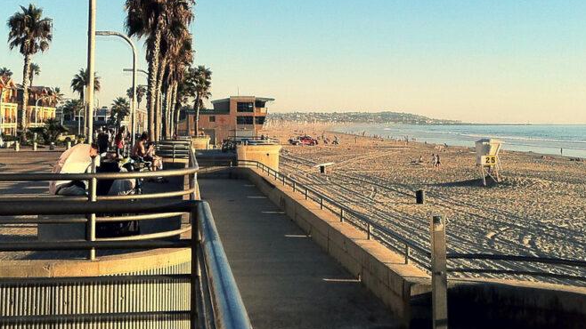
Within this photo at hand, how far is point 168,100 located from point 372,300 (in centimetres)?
4633

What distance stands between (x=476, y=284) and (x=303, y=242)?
5207 millimetres

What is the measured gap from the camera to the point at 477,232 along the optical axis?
25.0 meters

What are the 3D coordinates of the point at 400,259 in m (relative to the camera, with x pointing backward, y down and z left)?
(-10.11, 1.40, -1.58)

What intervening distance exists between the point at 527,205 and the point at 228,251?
25.1 m

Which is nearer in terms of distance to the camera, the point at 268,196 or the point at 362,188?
the point at 268,196

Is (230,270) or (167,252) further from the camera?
(167,252)

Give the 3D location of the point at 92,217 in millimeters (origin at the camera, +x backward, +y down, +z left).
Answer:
(-6577, 517, 1958)

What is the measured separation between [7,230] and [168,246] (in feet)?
25.3

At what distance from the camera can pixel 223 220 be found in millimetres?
16601

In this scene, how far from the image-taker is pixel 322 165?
4801 cm

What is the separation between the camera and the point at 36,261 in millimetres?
6824

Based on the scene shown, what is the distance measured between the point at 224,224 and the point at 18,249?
12.6 meters

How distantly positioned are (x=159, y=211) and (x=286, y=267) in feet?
26.8

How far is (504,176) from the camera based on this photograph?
49.7m

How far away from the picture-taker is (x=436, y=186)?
145 feet

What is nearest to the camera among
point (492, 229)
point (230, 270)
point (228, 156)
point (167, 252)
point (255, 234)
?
point (230, 270)

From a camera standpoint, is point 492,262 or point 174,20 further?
point 174,20

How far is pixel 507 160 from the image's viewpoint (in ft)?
242

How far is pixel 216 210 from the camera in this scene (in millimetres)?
18405

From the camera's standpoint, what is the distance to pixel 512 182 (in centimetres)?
4484

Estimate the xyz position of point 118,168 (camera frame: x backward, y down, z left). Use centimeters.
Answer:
(-1083, 6, 279)

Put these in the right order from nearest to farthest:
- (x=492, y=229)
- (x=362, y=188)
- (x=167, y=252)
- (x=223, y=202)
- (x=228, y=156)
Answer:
(x=167, y=252) < (x=223, y=202) < (x=492, y=229) < (x=228, y=156) < (x=362, y=188)
